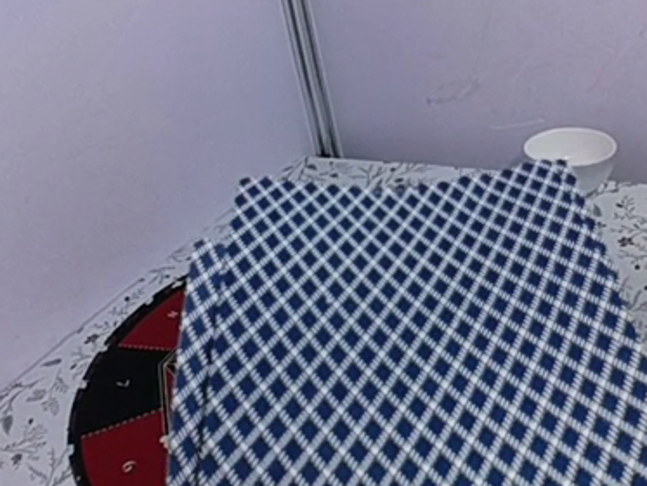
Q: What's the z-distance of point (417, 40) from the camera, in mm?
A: approx. 849 mm
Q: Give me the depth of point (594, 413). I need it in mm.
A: approx. 67 mm
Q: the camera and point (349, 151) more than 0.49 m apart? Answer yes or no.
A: yes
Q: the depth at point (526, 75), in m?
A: approx. 0.780 m
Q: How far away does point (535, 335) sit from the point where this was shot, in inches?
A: approx. 3.0 in
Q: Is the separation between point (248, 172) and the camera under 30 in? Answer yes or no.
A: no
